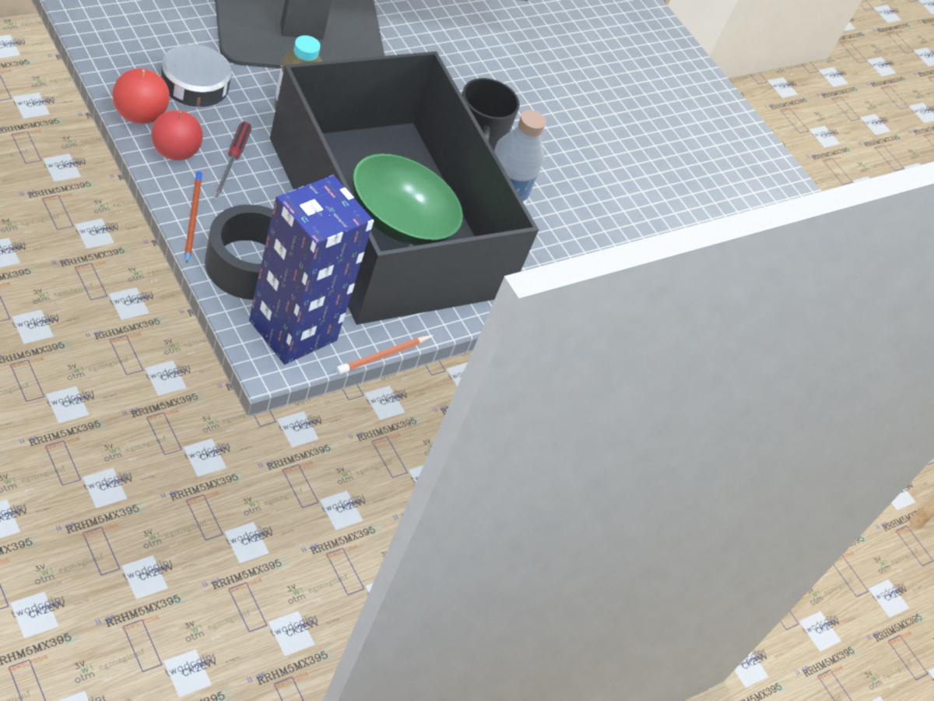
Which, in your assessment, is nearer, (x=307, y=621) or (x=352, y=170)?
(x=352, y=170)

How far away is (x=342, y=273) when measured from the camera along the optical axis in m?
1.435

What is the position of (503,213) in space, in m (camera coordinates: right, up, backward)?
(0.043, 0.161, -1.620)

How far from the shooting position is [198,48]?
172.7 centimetres

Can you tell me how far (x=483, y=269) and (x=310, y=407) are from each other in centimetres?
105.4

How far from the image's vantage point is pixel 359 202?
1.600 meters

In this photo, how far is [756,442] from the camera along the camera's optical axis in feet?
4.751

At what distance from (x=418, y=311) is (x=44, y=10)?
63.5 centimetres

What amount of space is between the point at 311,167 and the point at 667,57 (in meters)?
0.673

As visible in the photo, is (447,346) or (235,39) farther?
(235,39)

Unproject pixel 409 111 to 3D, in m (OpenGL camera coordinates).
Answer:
(-0.074, 0.306, -1.772)

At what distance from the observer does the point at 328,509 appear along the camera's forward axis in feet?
8.033

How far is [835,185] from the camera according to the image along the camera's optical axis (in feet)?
11.085

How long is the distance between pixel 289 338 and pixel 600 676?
0.762 metres

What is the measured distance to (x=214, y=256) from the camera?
1524 millimetres

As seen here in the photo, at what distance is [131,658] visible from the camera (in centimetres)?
218.7

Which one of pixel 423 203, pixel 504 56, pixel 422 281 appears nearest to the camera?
pixel 422 281
